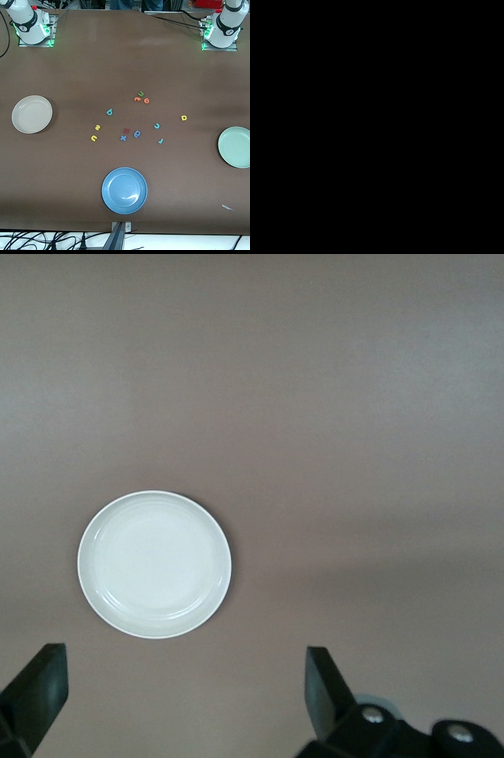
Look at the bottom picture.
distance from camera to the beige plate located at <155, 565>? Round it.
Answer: 54 cm
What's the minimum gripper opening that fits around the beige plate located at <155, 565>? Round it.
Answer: 20 cm
